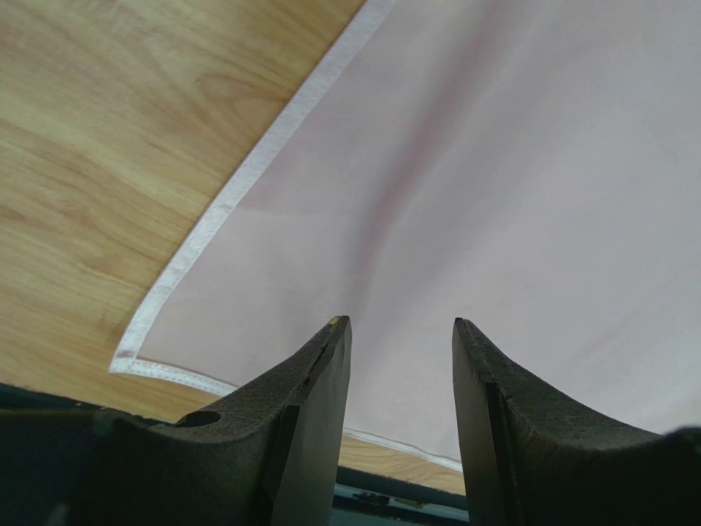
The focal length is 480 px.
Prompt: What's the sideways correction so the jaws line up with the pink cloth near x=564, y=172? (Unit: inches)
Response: right by 3.0 inches

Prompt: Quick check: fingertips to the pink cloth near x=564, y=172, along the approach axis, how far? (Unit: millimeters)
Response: 96 millimeters

